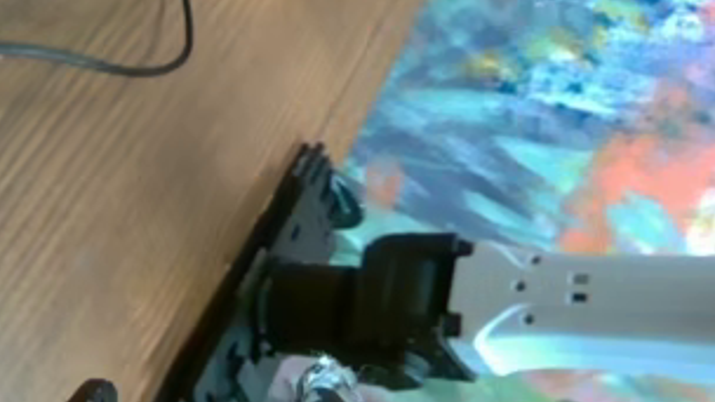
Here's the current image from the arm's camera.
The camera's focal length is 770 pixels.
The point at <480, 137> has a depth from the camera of 44.6 inches.
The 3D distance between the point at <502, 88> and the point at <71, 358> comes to 30.9 inches.
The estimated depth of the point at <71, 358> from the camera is 15.9 inches.
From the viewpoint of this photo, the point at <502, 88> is 42.1 inches away.
